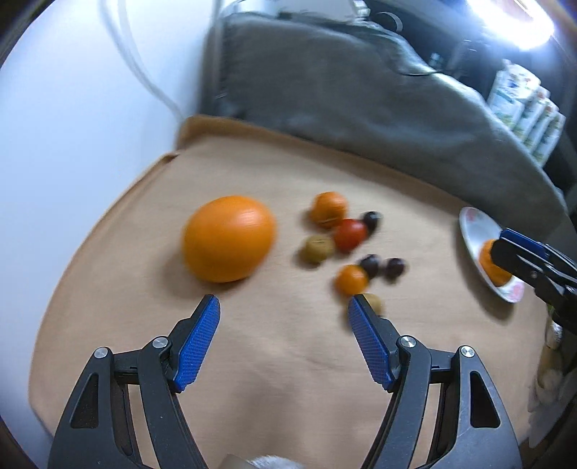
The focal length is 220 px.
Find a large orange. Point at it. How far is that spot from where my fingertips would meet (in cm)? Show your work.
Where the fingertips would meet: at (283, 297), depth ~ 13.1 cm
Large orange: at (229, 235), depth ~ 14.9 cm
Forward = object depth - fingertip depth = 14.9 - 13.1 = 1.8 cm
Right of the fingertips ~ -3.7 cm
Down from the fingertips ~ -3.8 cm
Straight-line distance = sqrt(forward**2 + right**2 + down**2) = sqrt(1.8**2 + (-3.7)**2 + (-3.8)**2) = 5.6 cm
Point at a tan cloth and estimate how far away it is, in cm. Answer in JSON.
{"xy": [285, 385], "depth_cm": 13.3}
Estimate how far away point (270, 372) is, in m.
0.137
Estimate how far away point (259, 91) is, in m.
0.269
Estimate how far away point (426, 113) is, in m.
0.221
